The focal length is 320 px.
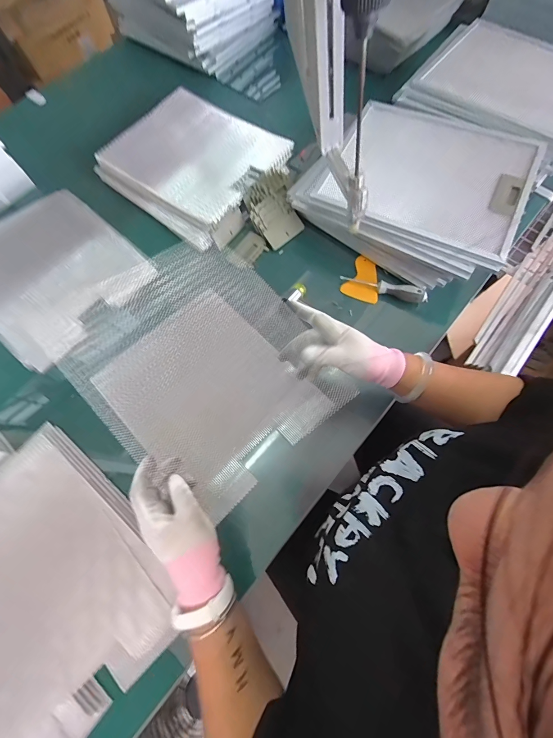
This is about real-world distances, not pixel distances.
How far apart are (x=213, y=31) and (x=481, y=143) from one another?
2.350ft

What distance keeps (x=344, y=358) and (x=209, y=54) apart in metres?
0.905

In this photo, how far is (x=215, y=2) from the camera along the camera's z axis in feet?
2.402

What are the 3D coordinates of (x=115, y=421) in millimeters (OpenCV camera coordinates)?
(-187, 61, 373)

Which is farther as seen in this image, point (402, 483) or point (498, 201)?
point (498, 201)

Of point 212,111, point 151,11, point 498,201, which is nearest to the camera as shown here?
point 498,201

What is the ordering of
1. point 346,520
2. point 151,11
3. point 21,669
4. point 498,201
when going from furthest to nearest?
1. point 151,11
2. point 498,201
3. point 21,669
4. point 346,520

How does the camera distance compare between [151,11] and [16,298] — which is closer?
[16,298]

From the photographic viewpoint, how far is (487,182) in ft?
2.171

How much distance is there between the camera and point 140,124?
715 mm

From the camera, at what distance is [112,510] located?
1.543 feet

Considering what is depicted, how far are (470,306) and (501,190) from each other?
44.6 centimetres

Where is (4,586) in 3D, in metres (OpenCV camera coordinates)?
(-0.387, 0.309, 0.454)

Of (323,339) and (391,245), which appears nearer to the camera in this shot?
(323,339)

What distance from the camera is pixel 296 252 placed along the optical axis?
2.370 ft

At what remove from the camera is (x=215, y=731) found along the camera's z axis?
309 millimetres

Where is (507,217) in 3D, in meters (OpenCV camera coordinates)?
(0.391, -0.257, 0.542)

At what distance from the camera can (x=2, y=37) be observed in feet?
5.026

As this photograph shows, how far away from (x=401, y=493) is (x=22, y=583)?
534 mm

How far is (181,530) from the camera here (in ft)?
1.125

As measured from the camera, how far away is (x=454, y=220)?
763 mm

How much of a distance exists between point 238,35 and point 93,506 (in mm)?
1106

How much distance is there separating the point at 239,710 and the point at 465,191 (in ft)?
3.065
